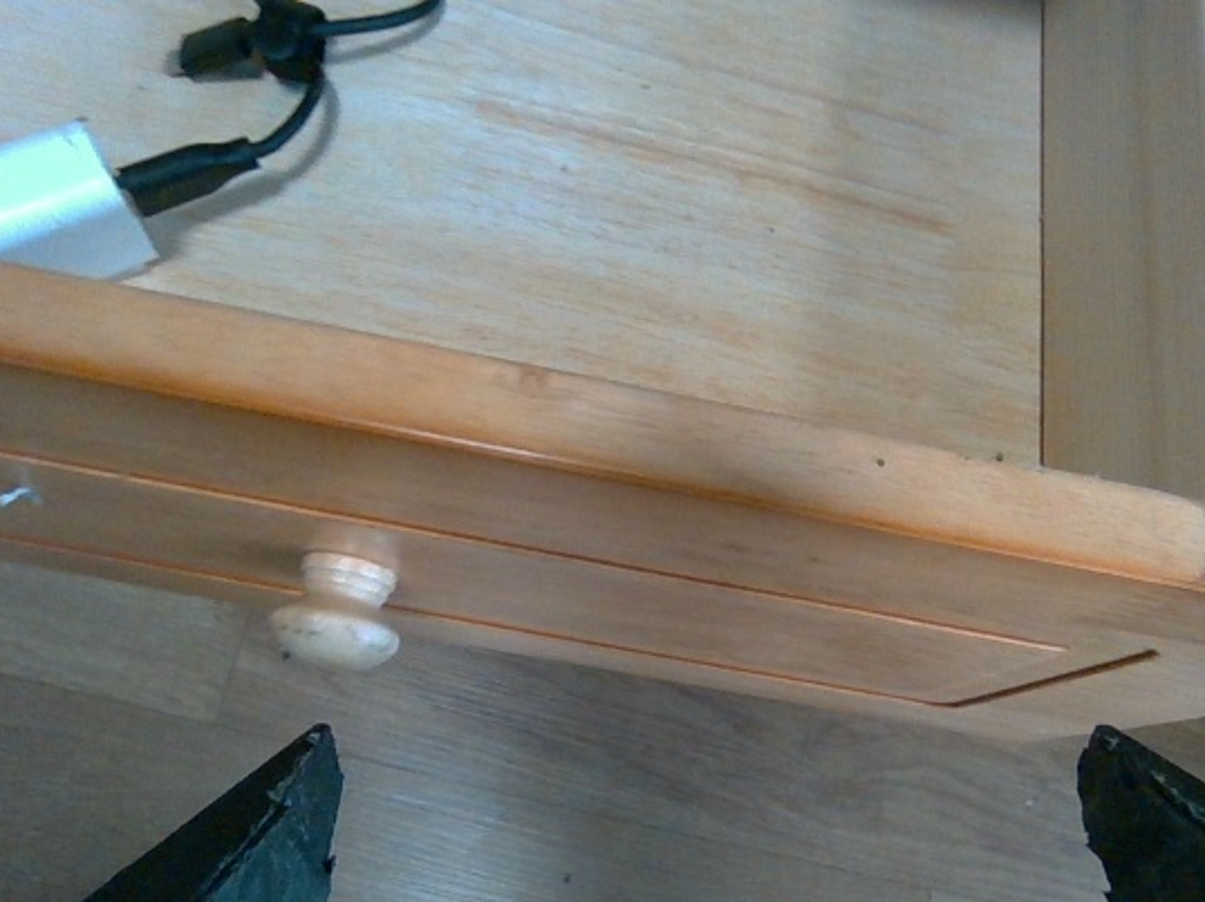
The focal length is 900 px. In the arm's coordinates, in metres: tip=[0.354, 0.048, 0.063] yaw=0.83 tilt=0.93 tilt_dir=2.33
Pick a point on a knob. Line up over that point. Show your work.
Knob: pixel (339, 609)
Going straight down, the gripper lands at: (555, 883)
Gap right in the image ≈ -0.054 m
Gap up in the image ≈ 0.035 m
Image right, in the arm's axes = (cos(yaw), sin(yaw)) = (cos(0.83), sin(0.83)) = (0.675, 0.738)
Image up, in the arm's axes = (-sin(yaw), cos(yaw)) = (-0.738, 0.675)
Move = gap right · image right + gap up · image up = -0.054 · (0.675, 0.738) + 0.035 · (-0.738, 0.675) = (-0.062, -0.016) m
Target = tip + move = (0.354, 0.048) + (-0.062, -0.016) = (0.292, 0.032) m
Length of the move = √((-0.062)² + (-0.016)²) = 0.064 m
Lined up to begin with (within 0.02 m)? 0.064 ≥ 0.02, so no
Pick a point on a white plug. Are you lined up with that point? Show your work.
White plug: pixel (14, 198)
Going straight down, the gripper lands at: (555, 883)
Gap right in the image ≈ -0.137 m
Gap up in the image ≈ 0.128 m
Image right, in the arm's axes = (cos(yaw), sin(yaw)) = (cos(0.83), sin(0.83)) = (0.675, 0.738)
Image up, in the arm's axes = (-sin(yaw), cos(yaw)) = (-0.738, 0.675)
Move = gap right · image right + gap up · image up = -0.137 · (0.675, 0.738) + 0.128 · (-0.738, 0.675) = (-0.187, -0.015) m
Target = tip + move = (0.354, 0.048) + (-0.187, -0.015) = (0.167, 0.033) m
Length of the move = √((-0.187)² + (-0.015)²) = 0.188 m
Lined up (within 0.02 m)? 0.188 ≥ 0.02, so no
